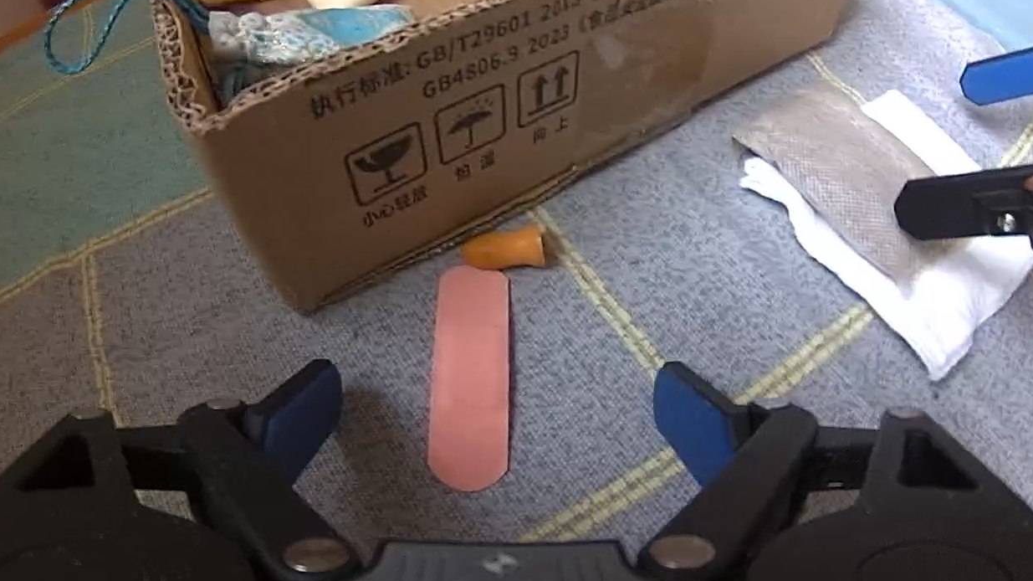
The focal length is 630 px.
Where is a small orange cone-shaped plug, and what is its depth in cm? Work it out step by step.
Location: (522, 244)
Endpoints: (461, 250), (542, 245)
Size in the image = sqrt((542 - 461)^2 + (250 - 245)^2) = 81 px
Actual size: about 2.4 cm
Distance = focal length * actual size / size in the image = 630 * 2.4 / 81 = 18.7 cm
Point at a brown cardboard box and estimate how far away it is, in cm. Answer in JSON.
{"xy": [350, 165], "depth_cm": 14.3}
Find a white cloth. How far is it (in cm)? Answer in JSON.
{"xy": [949, 297], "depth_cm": 15.2}
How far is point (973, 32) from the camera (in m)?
0.261
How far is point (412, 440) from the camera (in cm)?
15.4
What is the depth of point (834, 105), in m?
0.201
